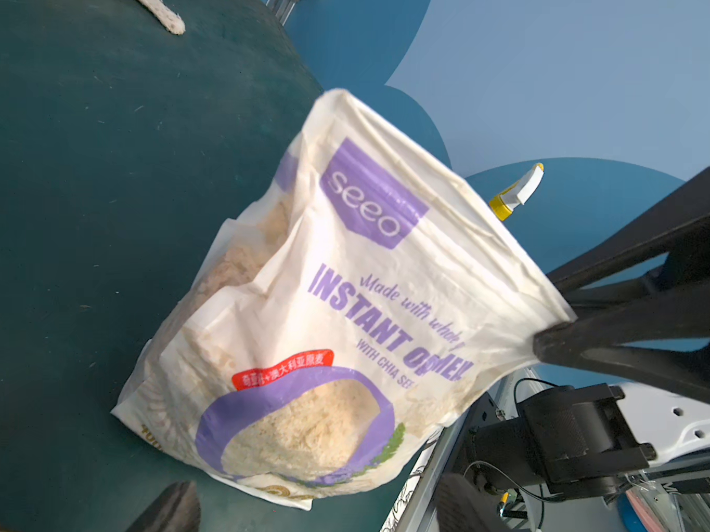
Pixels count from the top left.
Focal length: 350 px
the bag seen at (369, 299) offset from gripper (L/R) (millimetres) ... 15 to the right
distance camera to the bag seen at (369, 299) (millimetres) ... 108
Gripper-view vertical move to the bag seen at (369, 299) ... up
